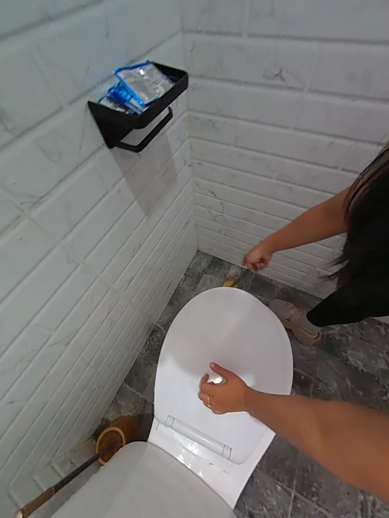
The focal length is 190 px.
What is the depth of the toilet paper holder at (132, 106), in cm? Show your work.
Opposite edges: (181, 69), (109, 148)
True span ≈ 19.9 cm
Span in pixels = √((181 − 109)² + (148 − 69)²) = 107 px
Depth = focal length × true span / span in pixels = 190 × 19.9 / 107 = 35.3 cm
